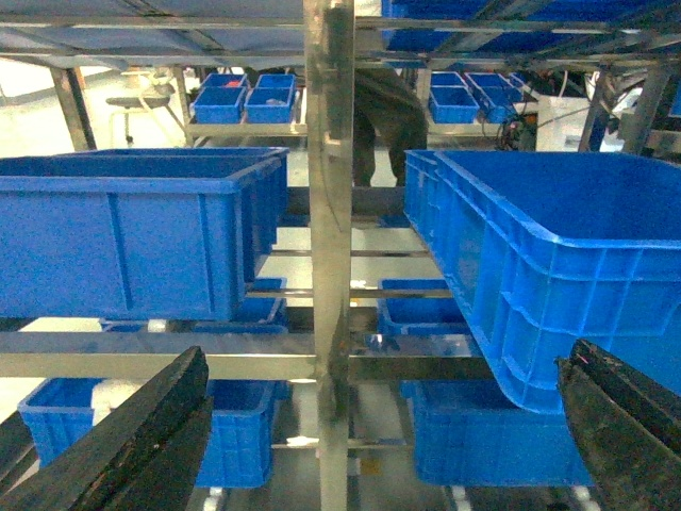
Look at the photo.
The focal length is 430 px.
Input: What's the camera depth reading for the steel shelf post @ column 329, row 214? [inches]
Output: 15.5 inches
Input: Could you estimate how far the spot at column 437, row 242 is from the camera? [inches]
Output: 26.9 inches
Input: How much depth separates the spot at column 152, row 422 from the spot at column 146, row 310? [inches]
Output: 17.4 inches
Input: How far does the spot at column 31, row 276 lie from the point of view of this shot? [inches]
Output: 19.8 inches
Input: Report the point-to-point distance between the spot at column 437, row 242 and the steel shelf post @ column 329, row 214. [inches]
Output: 13.0 inches
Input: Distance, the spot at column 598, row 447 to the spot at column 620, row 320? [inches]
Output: 11.4 inches
